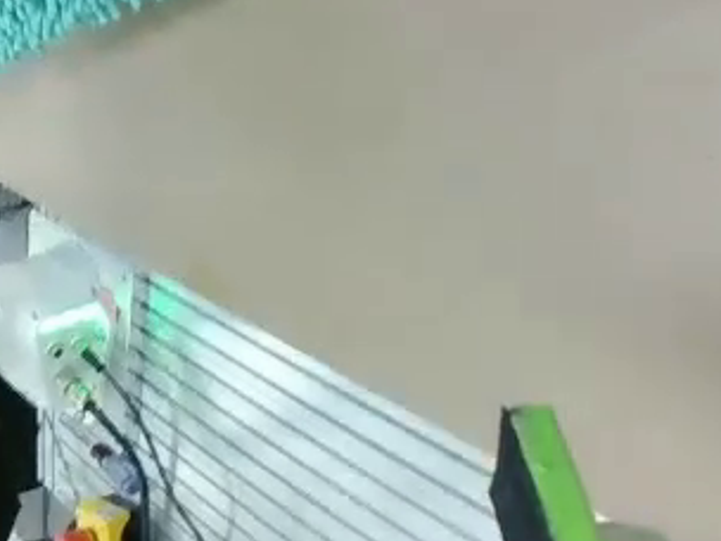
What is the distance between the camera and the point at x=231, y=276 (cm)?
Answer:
It's about 56.4cm away.
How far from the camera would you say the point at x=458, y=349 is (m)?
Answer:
That's 0.447m.
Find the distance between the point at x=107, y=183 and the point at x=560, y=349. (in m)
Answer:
The distance is about 0.396m.
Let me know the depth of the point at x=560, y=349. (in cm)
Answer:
About 40.5cm from the camera.
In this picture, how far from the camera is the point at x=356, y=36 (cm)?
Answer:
It's about 45.6cm away.
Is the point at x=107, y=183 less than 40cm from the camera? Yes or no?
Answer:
no
